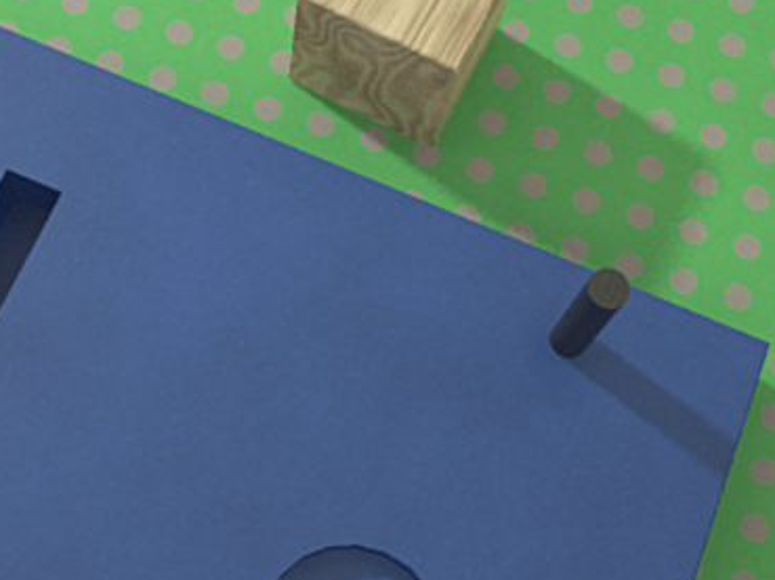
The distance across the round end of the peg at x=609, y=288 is 0.8 centimetres.
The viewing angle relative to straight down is 21 degrees.
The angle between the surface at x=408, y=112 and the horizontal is 90 degrees.
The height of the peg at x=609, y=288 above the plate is 3.1 centimetres.
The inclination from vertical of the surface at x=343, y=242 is 90 degrees.
